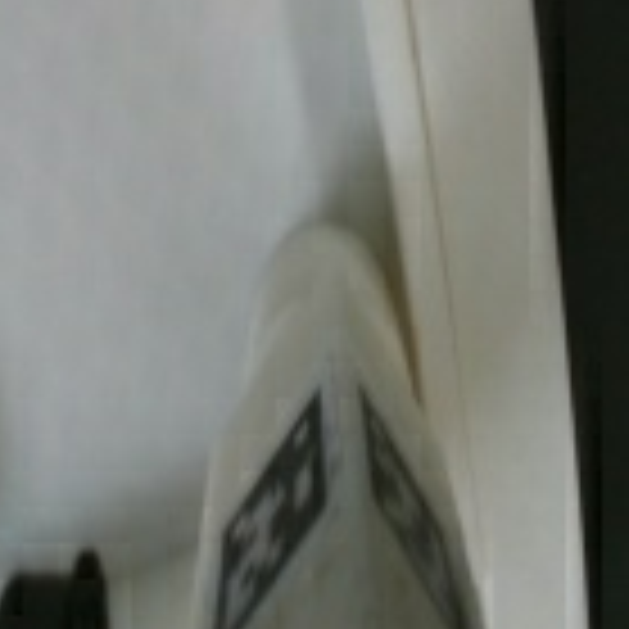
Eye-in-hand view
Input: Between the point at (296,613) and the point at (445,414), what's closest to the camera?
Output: the point at (296,613)
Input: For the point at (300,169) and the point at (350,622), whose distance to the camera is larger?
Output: the point at (300,169)
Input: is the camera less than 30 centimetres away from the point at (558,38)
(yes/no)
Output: yes
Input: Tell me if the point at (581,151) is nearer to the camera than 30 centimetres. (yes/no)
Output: yes
